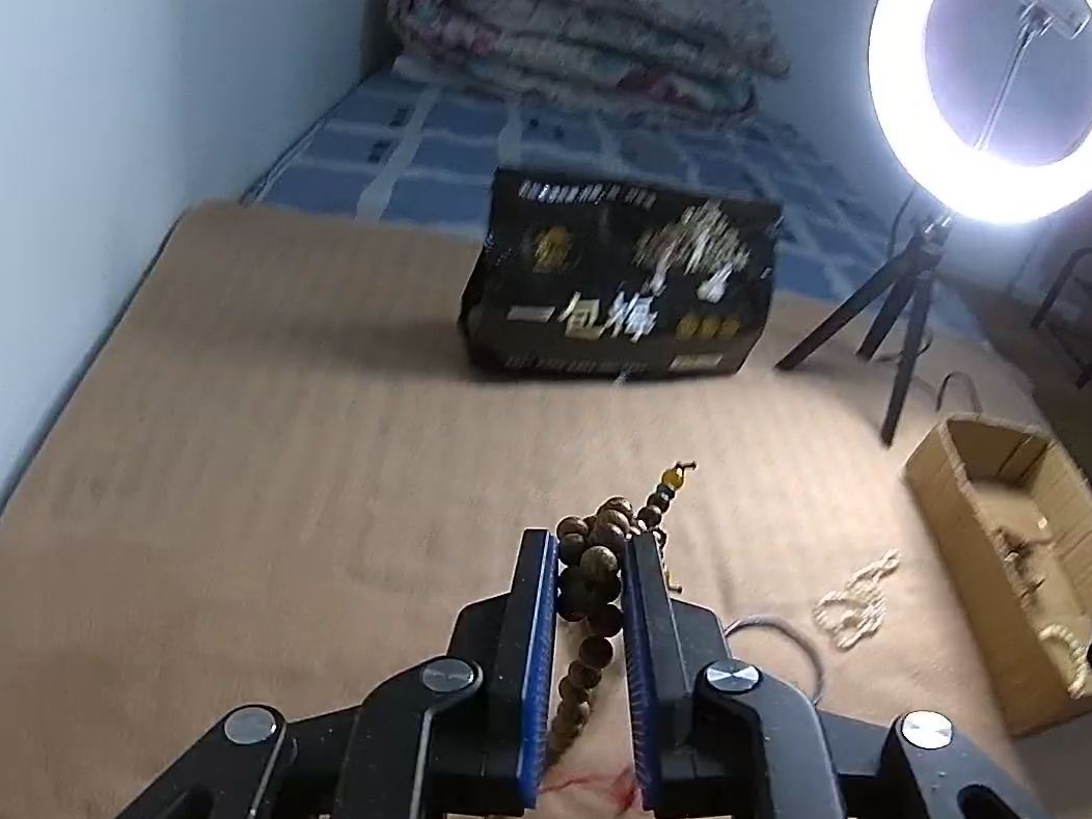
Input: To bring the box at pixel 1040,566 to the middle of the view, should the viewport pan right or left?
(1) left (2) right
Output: 2
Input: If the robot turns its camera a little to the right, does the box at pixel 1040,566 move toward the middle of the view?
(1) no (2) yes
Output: 2
